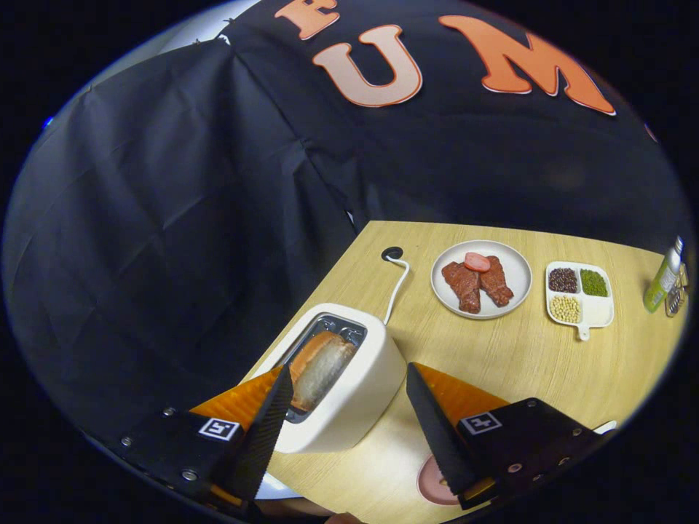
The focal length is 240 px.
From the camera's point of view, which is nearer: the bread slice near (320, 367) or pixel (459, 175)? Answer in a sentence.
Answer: Measured from the camera, the closer of the bread slice near (320, 367) and pixel (459, 175) is the bread slice near (320, 367).
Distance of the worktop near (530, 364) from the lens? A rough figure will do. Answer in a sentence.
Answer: Measured from the camera, the worktop near (530, 364) is 10 inches away.
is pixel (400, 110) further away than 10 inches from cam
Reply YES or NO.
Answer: YES.
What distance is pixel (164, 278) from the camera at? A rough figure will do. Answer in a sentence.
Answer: The depth of pixel (164, 278) is 22 inches.
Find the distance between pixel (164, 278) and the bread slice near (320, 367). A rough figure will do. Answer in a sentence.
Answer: The direct distance between pixel (164, 278) and the bread slice near (320, 367) works out to 26 inches.
